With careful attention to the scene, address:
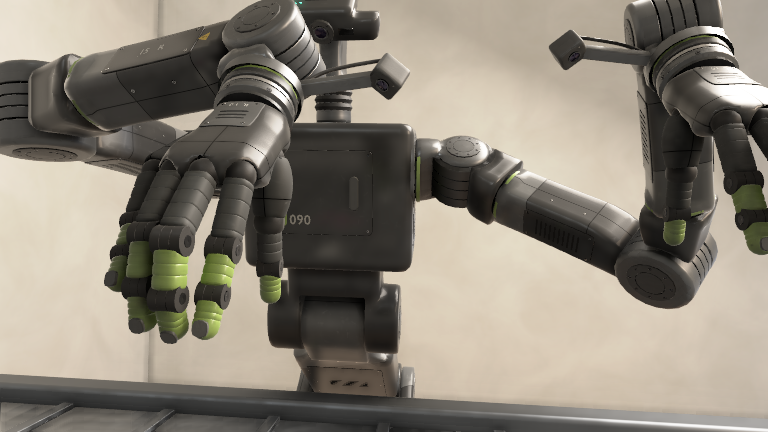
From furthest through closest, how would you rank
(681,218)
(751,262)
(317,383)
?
(751,262) > (317,383) > (681,218)

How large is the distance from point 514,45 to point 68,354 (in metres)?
2.625

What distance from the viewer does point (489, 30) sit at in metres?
2.539

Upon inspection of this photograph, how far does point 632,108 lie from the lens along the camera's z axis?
8.092 ft

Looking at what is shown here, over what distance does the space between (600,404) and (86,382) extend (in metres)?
2.487

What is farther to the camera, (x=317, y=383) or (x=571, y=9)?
(x=571, y=9)

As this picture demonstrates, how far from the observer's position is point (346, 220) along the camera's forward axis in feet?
2.536

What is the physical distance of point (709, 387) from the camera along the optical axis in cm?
241.6

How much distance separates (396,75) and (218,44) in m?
0.152

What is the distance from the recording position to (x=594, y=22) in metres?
2.489

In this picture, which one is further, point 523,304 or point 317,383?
point 523,304

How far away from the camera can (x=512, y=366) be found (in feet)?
8.231

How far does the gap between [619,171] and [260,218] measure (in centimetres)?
251.9

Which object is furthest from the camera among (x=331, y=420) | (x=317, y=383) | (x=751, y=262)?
(x=751, y=262)

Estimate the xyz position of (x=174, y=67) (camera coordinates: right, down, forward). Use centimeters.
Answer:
(-17.8, -12.6, 40.2)

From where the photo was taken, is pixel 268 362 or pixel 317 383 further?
pixel 268 362

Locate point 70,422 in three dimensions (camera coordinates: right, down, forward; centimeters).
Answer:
(-39.5, 26.0, 59.6)

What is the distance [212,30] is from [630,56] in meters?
0.373

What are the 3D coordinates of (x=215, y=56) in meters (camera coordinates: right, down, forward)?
(-0.141, -0.134, 0.397)

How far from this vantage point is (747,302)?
2.404 m

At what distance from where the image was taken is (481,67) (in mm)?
2541

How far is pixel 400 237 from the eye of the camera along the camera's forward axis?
771mm

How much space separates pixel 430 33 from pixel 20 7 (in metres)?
1.820
